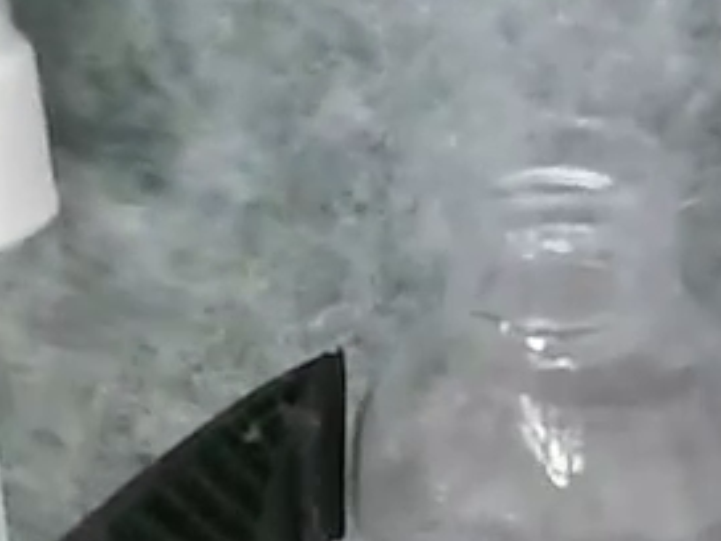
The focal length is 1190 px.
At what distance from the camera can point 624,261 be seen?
0.431 ft

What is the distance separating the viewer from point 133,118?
5.19 inches

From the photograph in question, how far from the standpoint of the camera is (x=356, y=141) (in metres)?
0.130

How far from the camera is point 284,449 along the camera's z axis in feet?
0.385

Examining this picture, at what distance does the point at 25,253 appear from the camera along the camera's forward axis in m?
0.140

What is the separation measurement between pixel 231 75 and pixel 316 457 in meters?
0.041

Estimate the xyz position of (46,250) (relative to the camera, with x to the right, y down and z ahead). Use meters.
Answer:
(-0.035, -0.002, 0.140)

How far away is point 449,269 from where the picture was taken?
134mm

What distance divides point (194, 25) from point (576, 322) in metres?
0.051

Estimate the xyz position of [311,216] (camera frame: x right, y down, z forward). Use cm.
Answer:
(-0.5, -0.6, 13.5)

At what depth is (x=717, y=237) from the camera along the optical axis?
131 mm

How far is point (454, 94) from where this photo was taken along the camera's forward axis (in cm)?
12.7

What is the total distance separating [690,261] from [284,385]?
47 mm

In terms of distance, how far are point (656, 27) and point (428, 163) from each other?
1.12 inches

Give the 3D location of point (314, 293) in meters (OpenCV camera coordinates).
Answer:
(-0.005, 0.003, 0.139)

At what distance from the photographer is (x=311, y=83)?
128 millimetres

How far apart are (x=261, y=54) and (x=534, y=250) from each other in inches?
1.43

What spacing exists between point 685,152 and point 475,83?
0.079 feet
